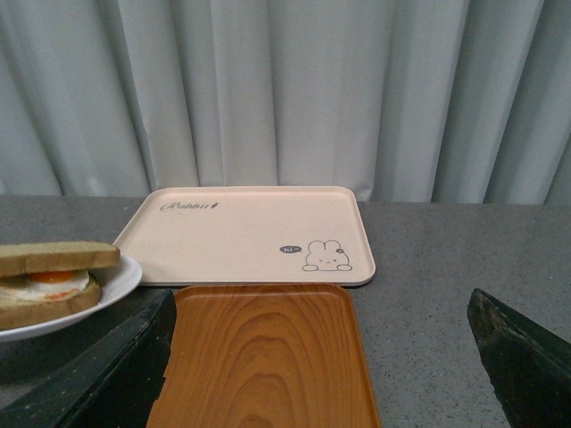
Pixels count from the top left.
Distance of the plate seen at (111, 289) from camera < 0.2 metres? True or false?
False.
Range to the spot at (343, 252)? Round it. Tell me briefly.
Its depth is about 0.52 metres.
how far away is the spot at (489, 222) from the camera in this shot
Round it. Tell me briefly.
Around 0.59 metres.
